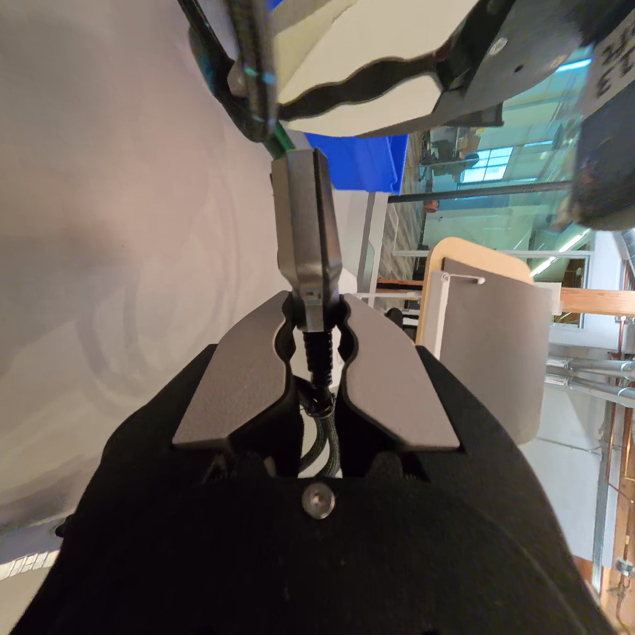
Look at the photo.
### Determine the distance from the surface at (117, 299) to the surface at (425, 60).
0.201 m

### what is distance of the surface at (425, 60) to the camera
0.112 m

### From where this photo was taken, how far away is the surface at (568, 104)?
4.473 m

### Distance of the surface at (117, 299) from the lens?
0.164 m

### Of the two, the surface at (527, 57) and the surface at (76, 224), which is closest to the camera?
the surface at (527, 57)

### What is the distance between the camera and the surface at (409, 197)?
1.785 m

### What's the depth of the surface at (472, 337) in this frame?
0.427 m

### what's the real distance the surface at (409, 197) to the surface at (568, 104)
5.276 m

